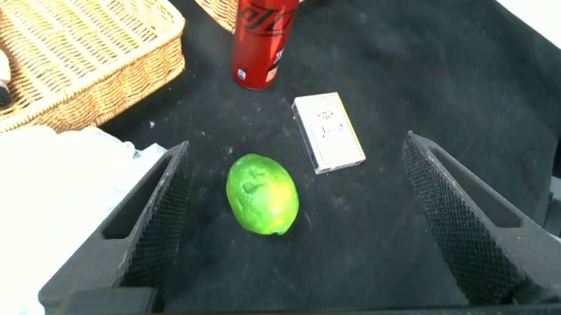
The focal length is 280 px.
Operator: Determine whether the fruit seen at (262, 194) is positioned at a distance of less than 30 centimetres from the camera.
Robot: Yes.
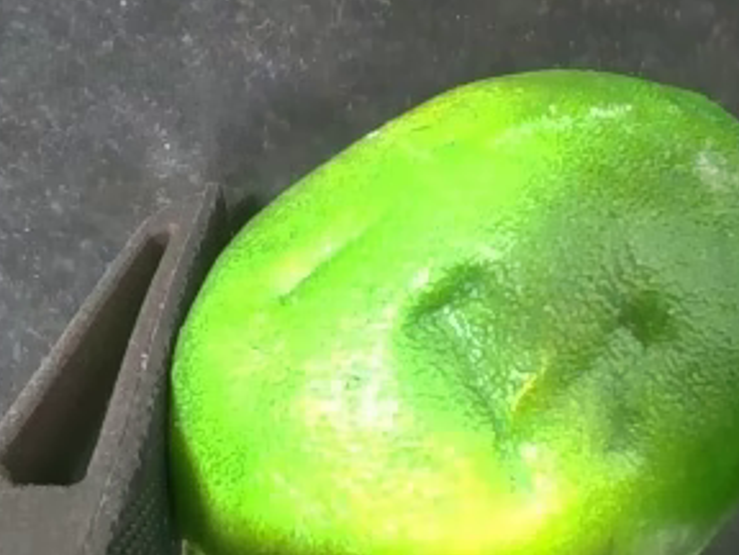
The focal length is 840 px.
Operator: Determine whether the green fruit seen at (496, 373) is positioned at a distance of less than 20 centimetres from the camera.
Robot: Yes.
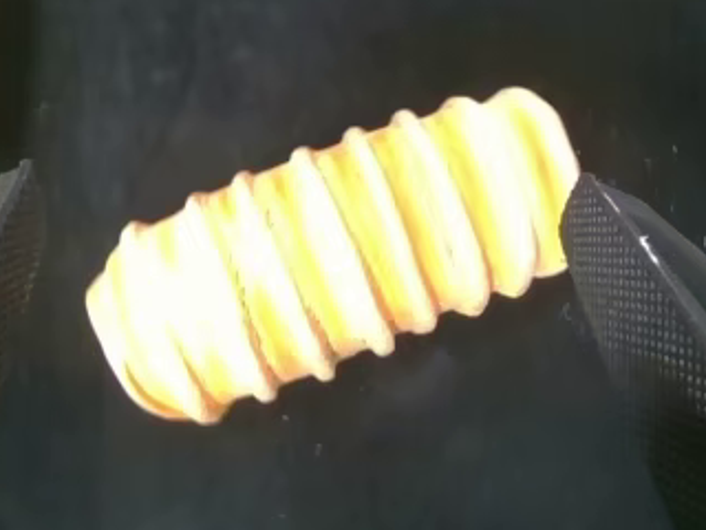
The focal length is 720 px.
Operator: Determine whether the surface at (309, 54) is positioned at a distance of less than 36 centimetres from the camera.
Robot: Yes.
